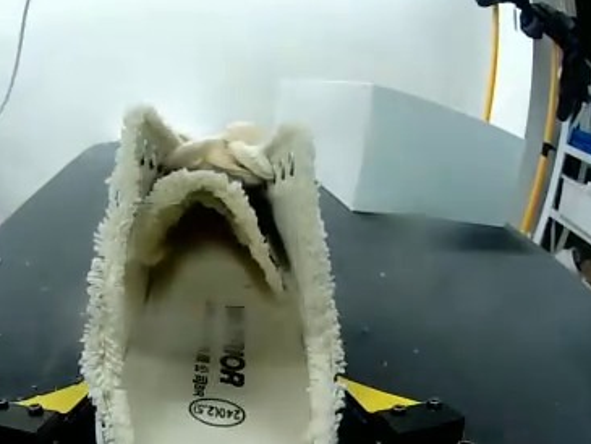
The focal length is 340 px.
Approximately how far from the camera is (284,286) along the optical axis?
0.14m

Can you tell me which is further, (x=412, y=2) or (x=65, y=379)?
(x=412, y=2)

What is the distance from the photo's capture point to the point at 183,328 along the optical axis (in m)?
0.12

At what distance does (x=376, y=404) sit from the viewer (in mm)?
83

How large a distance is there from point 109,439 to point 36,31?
1624 millimetres

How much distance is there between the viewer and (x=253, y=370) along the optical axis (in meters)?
0.11

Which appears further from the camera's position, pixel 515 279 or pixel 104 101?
pixel 104 101

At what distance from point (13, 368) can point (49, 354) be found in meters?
0.02

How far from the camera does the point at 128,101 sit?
126.1cm

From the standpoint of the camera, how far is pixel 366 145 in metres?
0.35

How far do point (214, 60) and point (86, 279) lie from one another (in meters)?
1.37

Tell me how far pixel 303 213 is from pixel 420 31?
1724mm

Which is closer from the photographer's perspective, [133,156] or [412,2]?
[133,156]

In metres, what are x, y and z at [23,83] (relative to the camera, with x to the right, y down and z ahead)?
(-1.107, -0.658, 1.041)

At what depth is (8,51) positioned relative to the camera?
0.93m

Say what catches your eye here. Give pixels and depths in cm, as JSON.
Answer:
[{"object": "shoe", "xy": [216, 350], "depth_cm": 11.4}]

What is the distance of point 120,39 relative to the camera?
1.14 meters

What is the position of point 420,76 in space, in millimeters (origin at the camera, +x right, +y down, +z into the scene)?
(639, -713, 1506)
